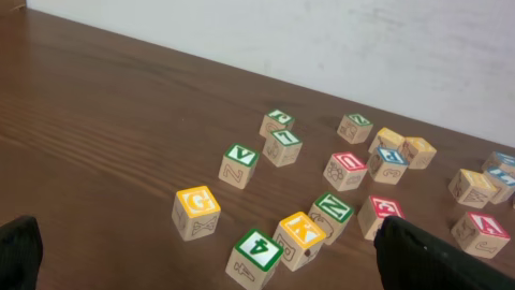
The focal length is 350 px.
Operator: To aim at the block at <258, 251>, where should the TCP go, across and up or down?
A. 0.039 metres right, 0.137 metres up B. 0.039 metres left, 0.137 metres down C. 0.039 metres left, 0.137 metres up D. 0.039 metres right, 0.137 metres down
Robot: D
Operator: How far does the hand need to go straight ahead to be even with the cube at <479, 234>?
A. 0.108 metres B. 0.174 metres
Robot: B
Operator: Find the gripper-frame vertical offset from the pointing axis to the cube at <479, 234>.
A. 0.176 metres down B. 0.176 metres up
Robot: A
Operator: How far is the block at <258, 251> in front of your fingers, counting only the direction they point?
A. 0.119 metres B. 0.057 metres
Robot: A
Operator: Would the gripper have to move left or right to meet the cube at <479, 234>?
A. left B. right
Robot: B
